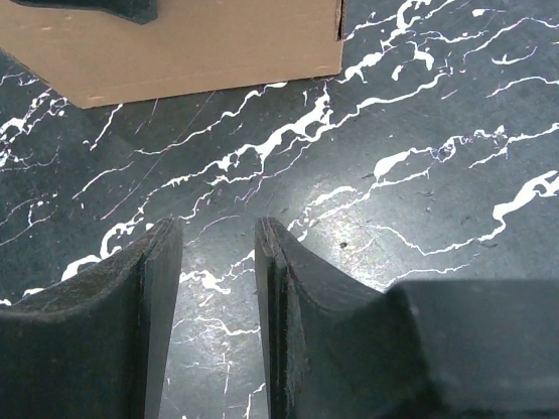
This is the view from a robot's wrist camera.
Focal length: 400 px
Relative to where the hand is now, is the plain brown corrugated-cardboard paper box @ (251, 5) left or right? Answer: Right
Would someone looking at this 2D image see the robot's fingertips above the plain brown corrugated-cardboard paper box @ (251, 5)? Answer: No
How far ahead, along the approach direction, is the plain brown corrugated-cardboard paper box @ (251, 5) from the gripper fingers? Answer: 11.7 centimetres
